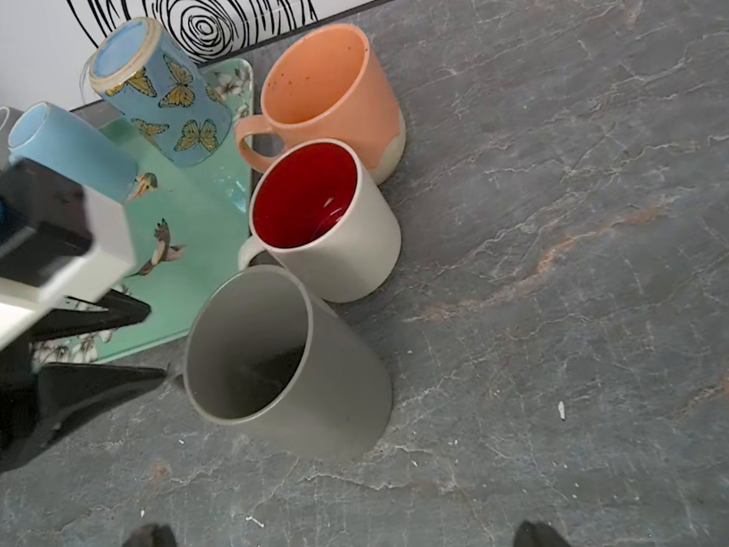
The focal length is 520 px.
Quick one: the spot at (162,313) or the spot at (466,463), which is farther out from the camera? the spot at (162,313)
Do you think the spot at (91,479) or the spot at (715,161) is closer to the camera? the spot at (715,161)
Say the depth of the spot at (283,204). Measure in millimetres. ~371mm
